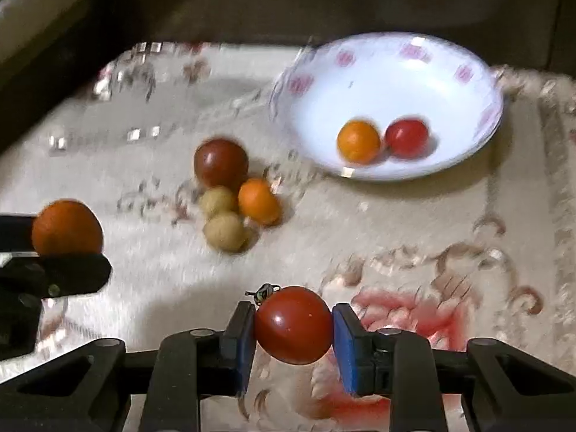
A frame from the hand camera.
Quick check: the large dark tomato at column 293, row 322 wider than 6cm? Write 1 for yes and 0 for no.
0

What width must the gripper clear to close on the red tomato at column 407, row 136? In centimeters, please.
3.2cm

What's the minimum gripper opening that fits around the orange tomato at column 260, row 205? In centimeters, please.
2.5cm

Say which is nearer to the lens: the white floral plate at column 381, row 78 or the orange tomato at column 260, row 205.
the orange tomato

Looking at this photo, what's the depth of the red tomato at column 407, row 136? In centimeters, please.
29.7cm

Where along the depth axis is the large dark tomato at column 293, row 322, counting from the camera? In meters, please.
0.131m

